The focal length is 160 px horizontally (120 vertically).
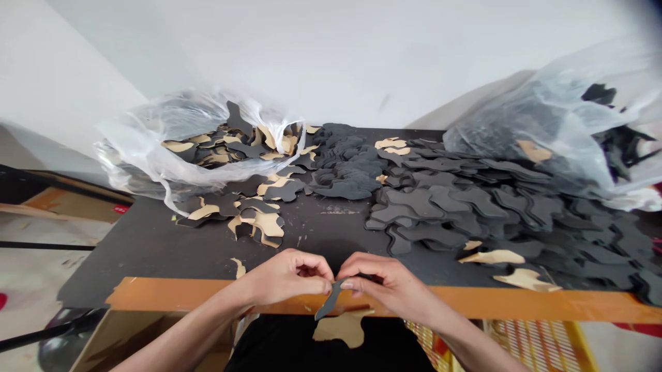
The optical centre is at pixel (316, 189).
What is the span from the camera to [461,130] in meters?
0.44

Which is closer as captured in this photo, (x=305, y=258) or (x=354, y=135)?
(x=305, y=258)

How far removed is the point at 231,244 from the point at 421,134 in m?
0.66

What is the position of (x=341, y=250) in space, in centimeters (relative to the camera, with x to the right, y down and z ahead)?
(4.5, 14.9, 29.8)

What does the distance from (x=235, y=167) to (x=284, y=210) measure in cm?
15.3

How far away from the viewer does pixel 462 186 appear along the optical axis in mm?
305

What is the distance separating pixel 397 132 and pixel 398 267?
520 millimetres

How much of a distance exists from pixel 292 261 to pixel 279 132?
1.006 ft

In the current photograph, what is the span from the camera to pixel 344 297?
0.732 feet

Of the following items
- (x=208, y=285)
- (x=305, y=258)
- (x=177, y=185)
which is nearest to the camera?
(x=305, y=258)

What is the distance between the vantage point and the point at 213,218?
1.049ft

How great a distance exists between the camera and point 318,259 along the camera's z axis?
0.22 meters

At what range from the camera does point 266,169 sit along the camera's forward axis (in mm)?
381

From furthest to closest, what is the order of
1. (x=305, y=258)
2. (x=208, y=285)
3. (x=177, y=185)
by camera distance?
(x=177, y=185), (x=208, y=285), (x=305, y=258)

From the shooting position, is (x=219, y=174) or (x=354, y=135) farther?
(x=354, y=135)

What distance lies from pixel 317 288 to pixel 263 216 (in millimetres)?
174

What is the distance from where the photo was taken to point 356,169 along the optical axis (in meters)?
0.35

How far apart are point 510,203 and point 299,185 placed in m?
0.38

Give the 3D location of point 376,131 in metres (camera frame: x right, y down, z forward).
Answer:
(0.191, -0.246, 0.519)

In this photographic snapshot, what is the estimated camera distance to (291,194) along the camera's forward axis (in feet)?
1.16

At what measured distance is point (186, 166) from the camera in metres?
0.26

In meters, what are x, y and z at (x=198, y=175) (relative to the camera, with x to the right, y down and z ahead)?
(-0.198, -0.031, 0.271)
